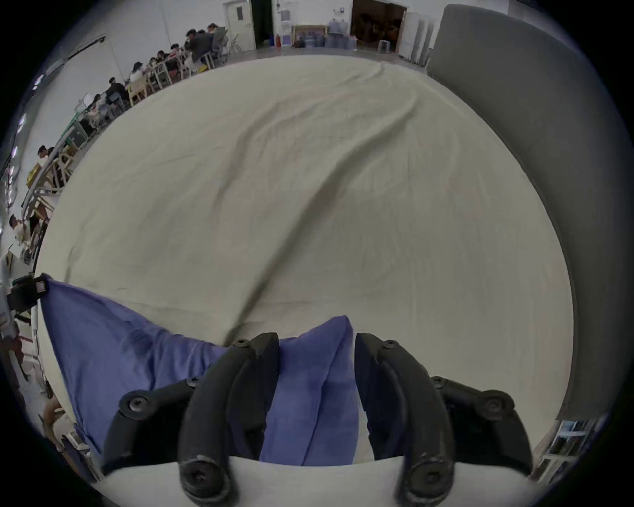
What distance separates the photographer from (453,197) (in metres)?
0.258

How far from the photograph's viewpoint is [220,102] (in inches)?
10.19

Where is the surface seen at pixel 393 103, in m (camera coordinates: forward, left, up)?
(0.246, -0.137, 0.269)

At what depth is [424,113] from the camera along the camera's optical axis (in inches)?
9.60

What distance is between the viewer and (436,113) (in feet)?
0.795

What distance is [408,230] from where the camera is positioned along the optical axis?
10.40 inches

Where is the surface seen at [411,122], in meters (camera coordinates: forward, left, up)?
(0.245, -0.163, 0.225)

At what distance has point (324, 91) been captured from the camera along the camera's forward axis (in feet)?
0.815

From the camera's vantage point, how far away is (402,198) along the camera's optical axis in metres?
0.262

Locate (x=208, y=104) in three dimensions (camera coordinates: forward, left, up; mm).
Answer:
(260, 222, 304)

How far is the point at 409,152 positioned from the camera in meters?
0.251

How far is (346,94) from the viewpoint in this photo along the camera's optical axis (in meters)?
0.252
